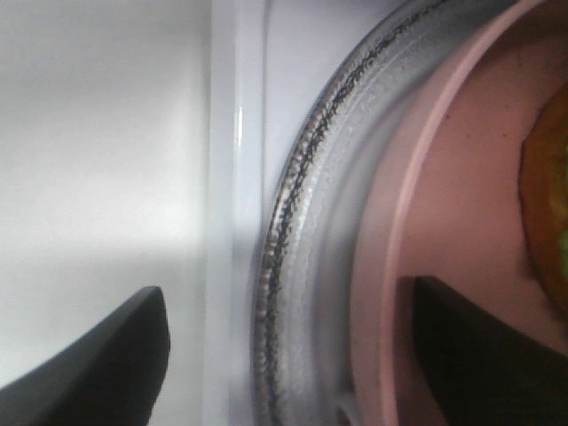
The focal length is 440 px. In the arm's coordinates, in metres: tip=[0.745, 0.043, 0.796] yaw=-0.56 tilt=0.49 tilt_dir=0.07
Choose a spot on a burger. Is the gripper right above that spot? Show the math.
Burger: at (546, 203)
Where the gripper would land: (285, 312)
Gap right in the picture ≈ 0.075 m
Gap up in the picture ≈ 0.029 m
Picture right, in the arm's axes = (cos(yaw), sin(yaw)) = (cos(-0.56), sin(-0.56)) = (0.847, -0.531)
Picture up, in the arm's axes = (-sin(yaw), cos(yaw)) = (0.531, 0.847)
Move = gap right · picture right + gap up · picture up = 0.075 · (0.847, -0.531) + 0.029 · (0.531, 0.847) = (0.079, -0.015) m
Goal = tip + move = (0.745, 0.043) + (0.079, -0.015) = (0.824, 0.028) m
Length of the move = √(0.079² + (-0.015)²) = 0.080 m
Lined up (within 0.02 m)? 0.080 ≥ 0.02, so no
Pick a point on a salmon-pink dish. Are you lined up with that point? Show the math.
Salmon-pink dish: at (453, 203)
Where the gripper would land: (285, 312)
Gap right in the picture ≈ 0.054 m
Gap up in the picture ≈ 0.028 m
Picture right, in the arm's axes = (cos(yaw), sin(yaw)) = (cos(-0.56), sin(-0.56)) = (0.847, -0.531)
Picture up, in the arm's axes = (-sin(yaw), cos(yaw)) = (0.531, 0.847)
Move = gap right · picture right + gap up · picture up = 0.054 · (0.847, -0.531) + 0.028 · (0.531, 0.847) = (0.061, -0.005) m
Goal = tip + move = (0.745, 0.043) + (0.061, -0.005) = (0.806, 0.038) m
Length of the move = √(0.061² + (-0.005)²) = 0.061 m
Lined up (within 0.02 m)? 0.061 ≥ 0.02, so no
